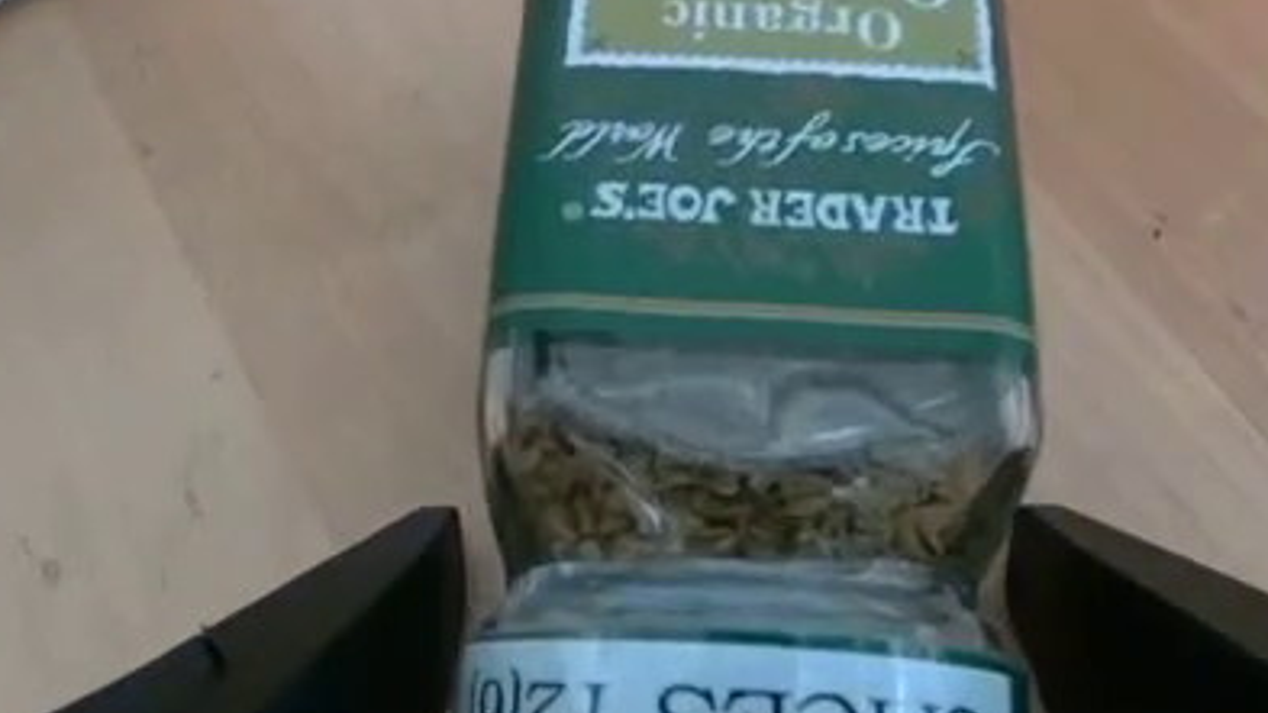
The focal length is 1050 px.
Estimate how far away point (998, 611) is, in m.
0.11
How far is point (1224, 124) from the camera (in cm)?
13.2
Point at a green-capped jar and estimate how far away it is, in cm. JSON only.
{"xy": [766, 408], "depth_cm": 7.5}
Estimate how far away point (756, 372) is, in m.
0.08
